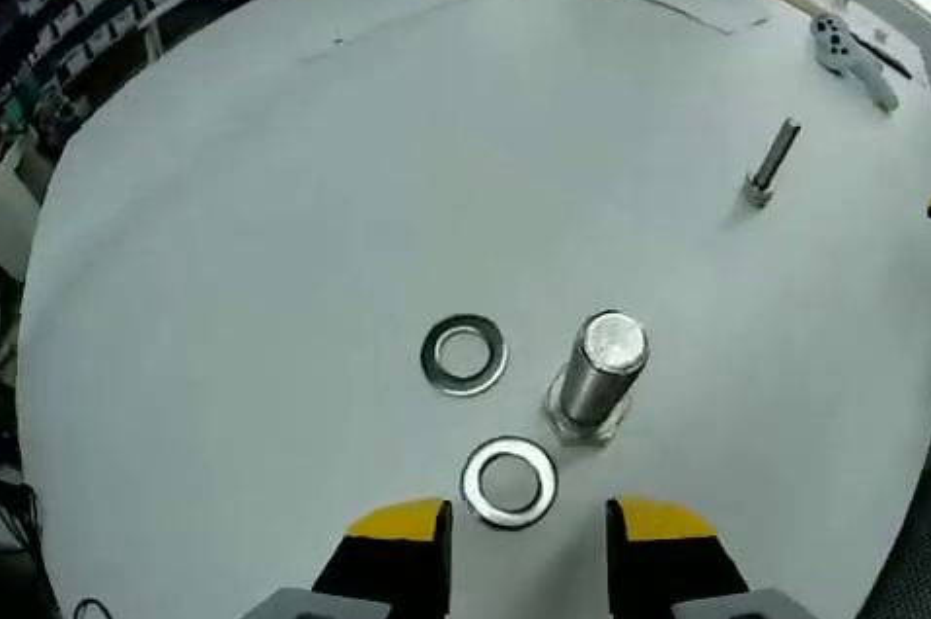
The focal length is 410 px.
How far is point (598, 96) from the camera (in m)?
0.263
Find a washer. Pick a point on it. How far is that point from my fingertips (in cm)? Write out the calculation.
Where the fingertips would meet: pixel (515, 479), depth ≈ 12.4 cm
Washer: pixel (526, 450), depth ≈ 15.4 cm
Forward = object depth - fingertip depth = 15.4 - 12.4 = 3.0 cm
Right of the fingertips ≈ 0.4 cm
Down from the fingertips ≈ 0.0 cm
Total distance = sqrt(forward^2 + right^2 + down^2) = sqrt(3.0^2 + 0.4^2 + 0.0^2) = 3.0 cm
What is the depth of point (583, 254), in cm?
19.6
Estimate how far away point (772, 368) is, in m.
0.168
